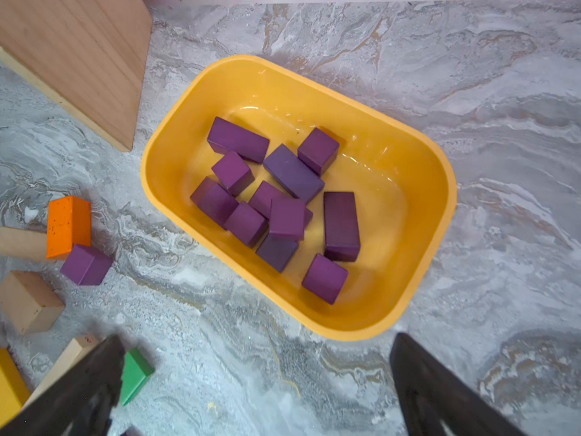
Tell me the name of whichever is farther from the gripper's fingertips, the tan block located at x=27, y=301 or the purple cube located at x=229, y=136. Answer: The tan block.
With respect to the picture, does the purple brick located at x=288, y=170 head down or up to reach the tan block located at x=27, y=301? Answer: Down.
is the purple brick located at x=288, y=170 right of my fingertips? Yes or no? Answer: Yes.
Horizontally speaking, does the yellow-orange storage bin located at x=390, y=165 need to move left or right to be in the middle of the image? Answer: Left.
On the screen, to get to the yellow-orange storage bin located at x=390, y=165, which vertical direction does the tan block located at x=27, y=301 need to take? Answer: Up.
